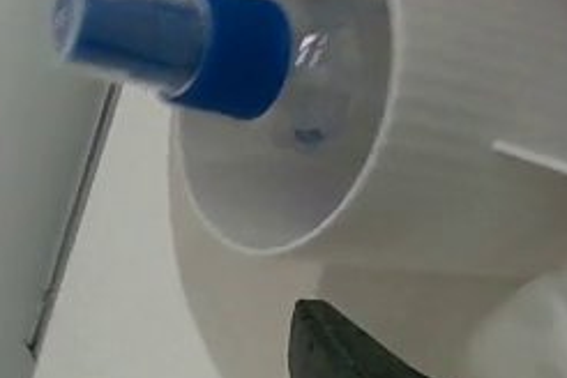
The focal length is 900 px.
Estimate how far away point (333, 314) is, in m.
0.134
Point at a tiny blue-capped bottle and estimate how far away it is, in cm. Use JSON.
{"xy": [252, 58], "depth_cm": 15.1}
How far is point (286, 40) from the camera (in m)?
0.153
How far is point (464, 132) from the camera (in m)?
0.138
